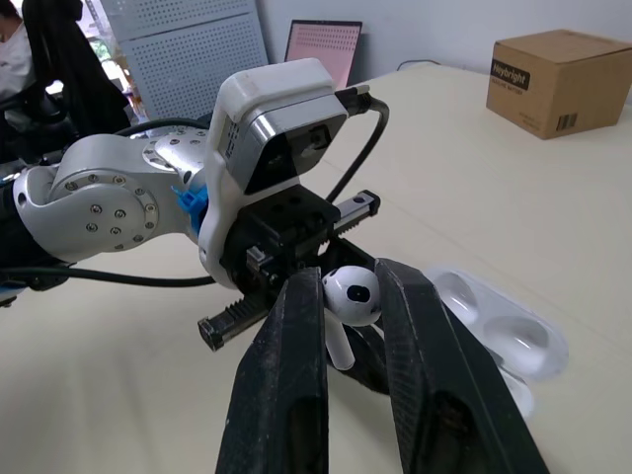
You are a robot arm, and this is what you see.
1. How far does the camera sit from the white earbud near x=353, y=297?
I'd say 0.096 meters.
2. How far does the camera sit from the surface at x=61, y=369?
I'd say 0.339 meters.
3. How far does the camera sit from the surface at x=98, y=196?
I'd say 0.210 meters.
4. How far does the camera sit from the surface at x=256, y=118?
I'd say 0.132 meters.
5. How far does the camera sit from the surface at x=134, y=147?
I'd say 0.227 meters.
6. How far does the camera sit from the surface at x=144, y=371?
I'd say 0.328 meters.
